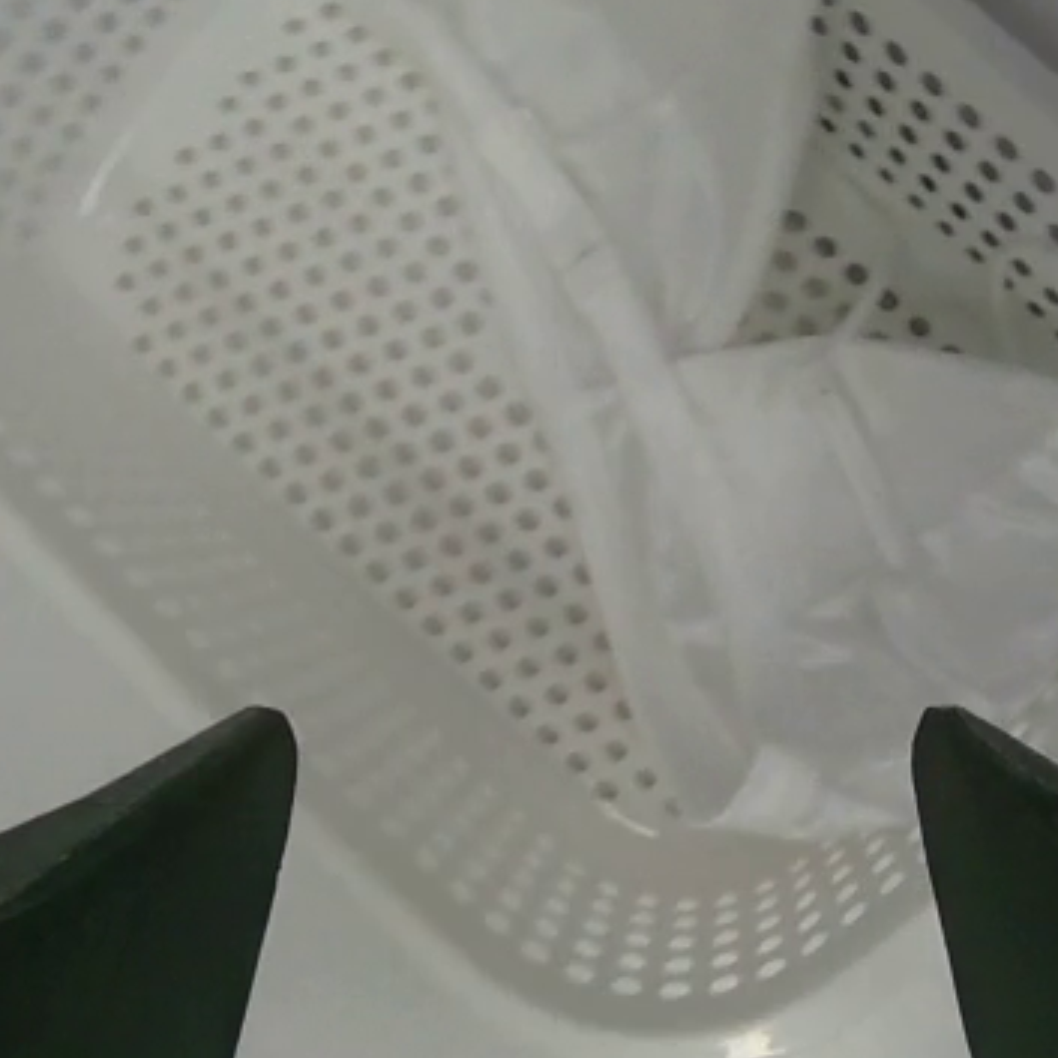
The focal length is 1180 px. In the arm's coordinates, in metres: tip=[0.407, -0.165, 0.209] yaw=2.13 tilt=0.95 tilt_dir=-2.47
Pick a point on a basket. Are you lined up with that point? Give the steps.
Basket: pixel (127, 226)
Where the gripper would land, going straight down: (707, 693)
Gap right in the picture: about -0.185 m
Gap up in the picture: about 0.144 m
Picture right, in the arm's axes = (cos(yaw), sin(yaw)) = (cos(2.13), sin(2.13)) = (-0.531, 0.848)
Picture up, in the arm's axes = (-sin(yaw), cos(yaw)) = (-0.848, -0.531)
Move = gap right * picture right + gap up * picture up = -0.185 * (-0.531, 0.848) + 0.144 * (-0.848, -0.531) = (-0.024, -0.233) m
Target = tip + move = (0.407, -0.165) + (-0.024, -0.233) = (0.383, -0.398) m
Length of the move = sqrt((-0.024)^2 + (-0.233)^2) = 0.234 m
Lined up (within 0.02 m)? 0.234 >= 0.02, so no
